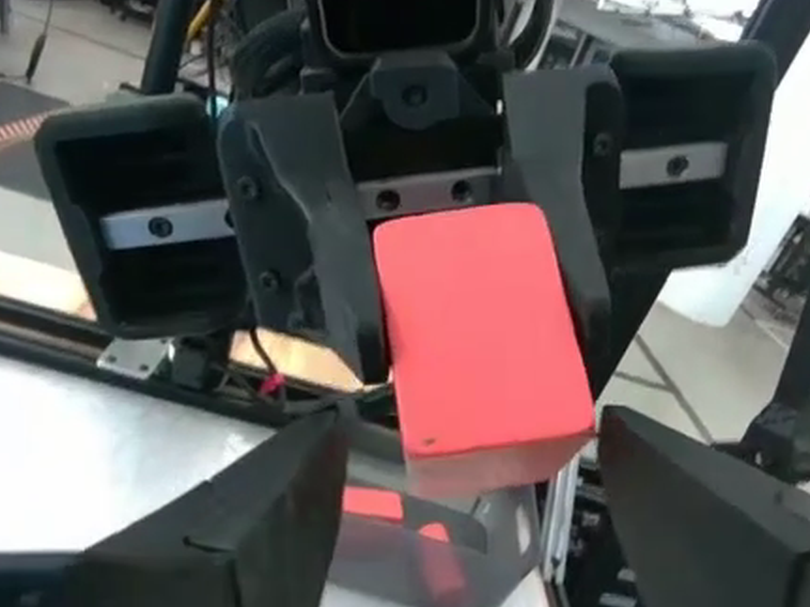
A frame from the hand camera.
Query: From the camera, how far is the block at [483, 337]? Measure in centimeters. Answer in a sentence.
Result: It's 9.2 cm away.
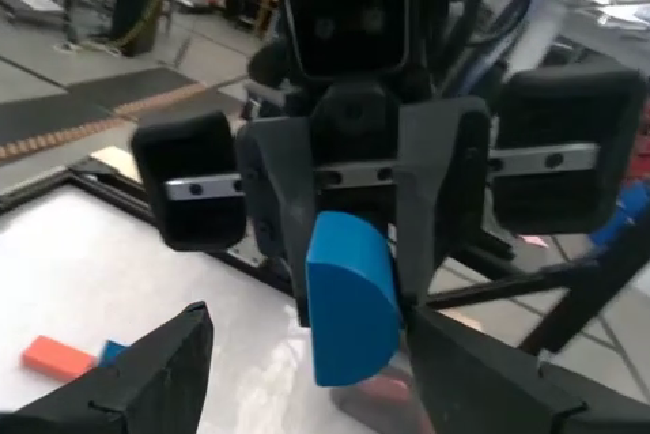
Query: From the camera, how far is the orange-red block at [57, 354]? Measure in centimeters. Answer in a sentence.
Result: It's 42.5 cm away.
